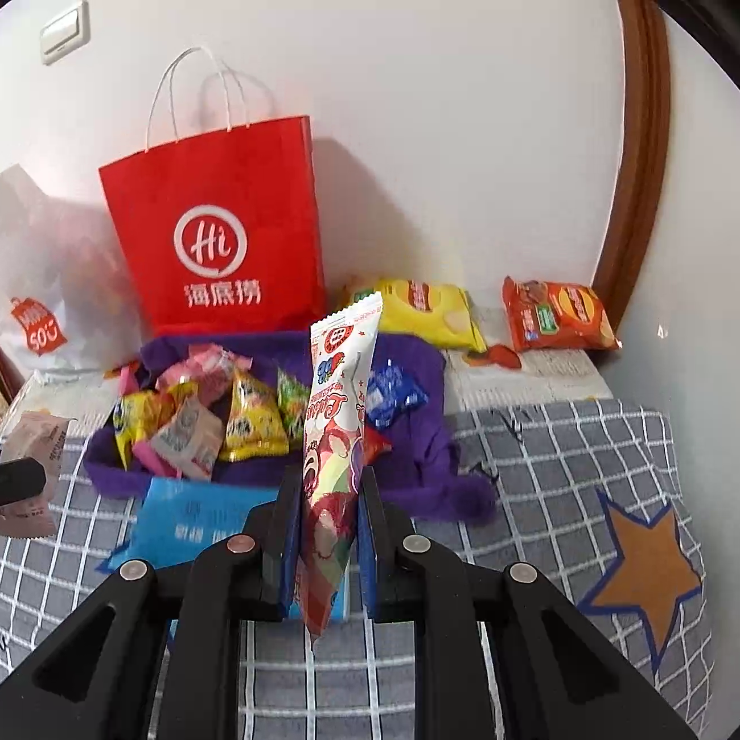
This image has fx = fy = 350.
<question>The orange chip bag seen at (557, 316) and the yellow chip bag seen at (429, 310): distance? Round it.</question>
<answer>roughly 19 centimeters</answer>
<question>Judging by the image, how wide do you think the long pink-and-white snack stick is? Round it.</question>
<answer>roughly 2 centimeters</answer>
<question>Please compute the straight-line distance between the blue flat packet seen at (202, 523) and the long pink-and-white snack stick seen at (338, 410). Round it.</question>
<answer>roughly 16 centimeters</answer>
